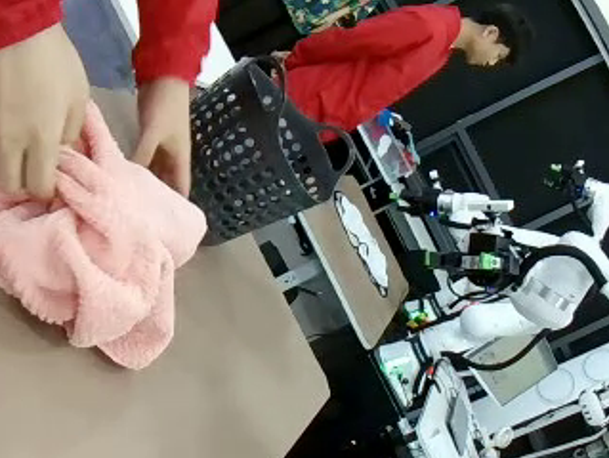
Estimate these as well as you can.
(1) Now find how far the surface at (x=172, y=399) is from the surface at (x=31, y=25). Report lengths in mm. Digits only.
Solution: 437
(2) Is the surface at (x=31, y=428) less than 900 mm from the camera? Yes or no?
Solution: yes
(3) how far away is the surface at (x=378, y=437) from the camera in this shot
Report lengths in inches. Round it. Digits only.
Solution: 86
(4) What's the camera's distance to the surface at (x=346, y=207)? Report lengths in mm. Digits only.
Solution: 2524
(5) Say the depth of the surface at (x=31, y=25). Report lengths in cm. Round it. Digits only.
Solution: 48
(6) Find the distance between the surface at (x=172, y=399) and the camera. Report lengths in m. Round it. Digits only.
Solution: 0.74
